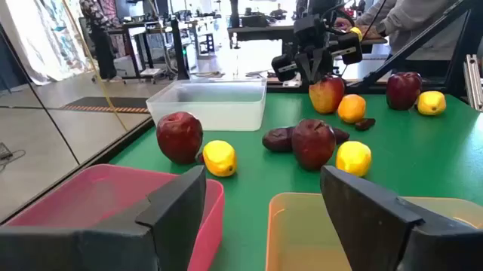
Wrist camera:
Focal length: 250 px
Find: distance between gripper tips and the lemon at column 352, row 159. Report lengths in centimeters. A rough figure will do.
around 27 cm
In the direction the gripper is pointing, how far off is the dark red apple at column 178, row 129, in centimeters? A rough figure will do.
around 26 cm
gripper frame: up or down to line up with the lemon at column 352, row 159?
down
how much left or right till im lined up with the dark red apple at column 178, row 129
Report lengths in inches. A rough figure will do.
left by 4 in
